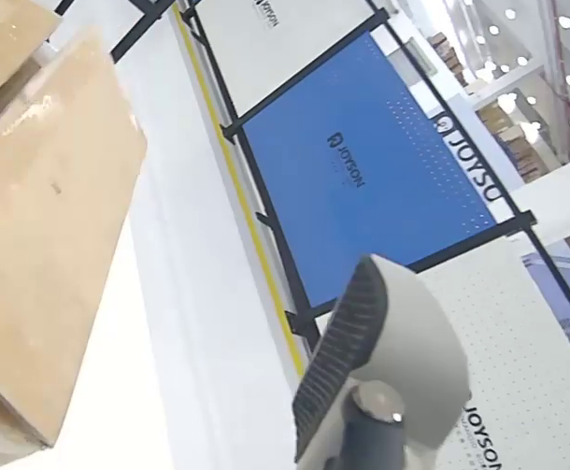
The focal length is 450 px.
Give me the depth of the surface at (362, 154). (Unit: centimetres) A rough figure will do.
266 centimetres

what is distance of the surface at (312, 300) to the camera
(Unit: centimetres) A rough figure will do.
261 centimetres

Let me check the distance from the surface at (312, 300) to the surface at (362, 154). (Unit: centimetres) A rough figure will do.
83 centimetres

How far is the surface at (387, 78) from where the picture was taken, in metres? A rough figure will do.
2.69 metres

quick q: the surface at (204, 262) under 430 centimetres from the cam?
yes

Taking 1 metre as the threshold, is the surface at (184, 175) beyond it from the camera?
yes

